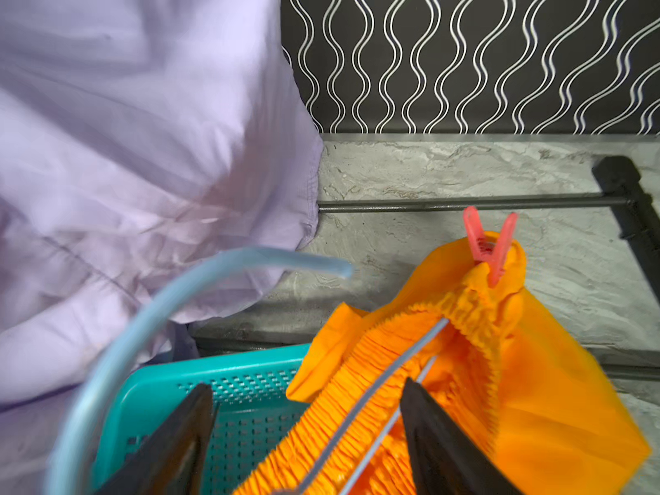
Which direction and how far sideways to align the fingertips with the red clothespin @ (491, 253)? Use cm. Right by 13.0cm.
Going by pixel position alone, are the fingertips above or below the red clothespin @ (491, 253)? Below.
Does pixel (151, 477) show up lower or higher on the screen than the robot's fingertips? Lower.
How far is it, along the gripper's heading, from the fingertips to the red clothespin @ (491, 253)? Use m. 0.114m.
